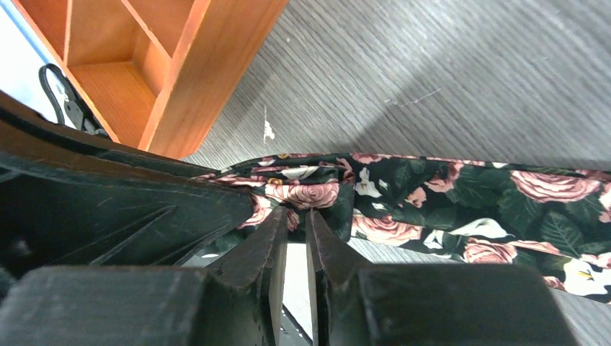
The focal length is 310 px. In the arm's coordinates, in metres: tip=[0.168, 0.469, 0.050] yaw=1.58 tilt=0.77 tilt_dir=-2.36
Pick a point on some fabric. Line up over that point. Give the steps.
Fabric: pixel (472, 212)
Going straight down, the gripper lands at: (295, 214)
Gap right in the image ≈ 0.071 m
Gap up in the image ≈ 0.011 m
Image right, in the arm's axes = (cos(yaw), sin(yaw)) = (cos(1.58), sin(1.58)) = (-0.009, 1.000)
Image up, in the arm's axes = (-sin(yaw), cos(yaw)) = (-1.000, -0.009)
Move = gap right × image right + gap up × image up = 0.071 × (-0.009, 1.000) + 0.011 × (-1.000, -0.009) = (-0.012, 0.071) m
Goal = tip + move = (0.168, 0.469) + (-0.012, 0.071) = (0.156, 0.540) m
Length of the move = √((-0.012)² + 0.071²) = 0.072 m
Lined up before moving (within 0.02 m)? 0.072 ≥ 0.02, so no
